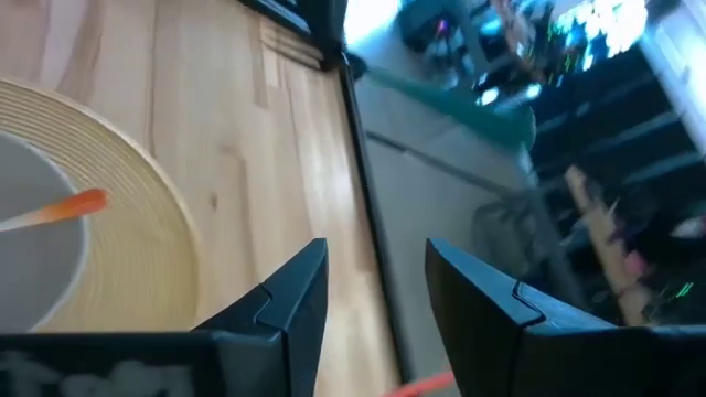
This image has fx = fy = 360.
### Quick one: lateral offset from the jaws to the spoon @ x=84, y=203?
0.205 metres to the left

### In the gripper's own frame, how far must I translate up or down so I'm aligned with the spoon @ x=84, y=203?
0.040 metres down

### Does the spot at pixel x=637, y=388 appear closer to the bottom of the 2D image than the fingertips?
yes

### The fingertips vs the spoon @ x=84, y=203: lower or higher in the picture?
lower

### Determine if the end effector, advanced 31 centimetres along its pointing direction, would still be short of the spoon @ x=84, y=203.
no

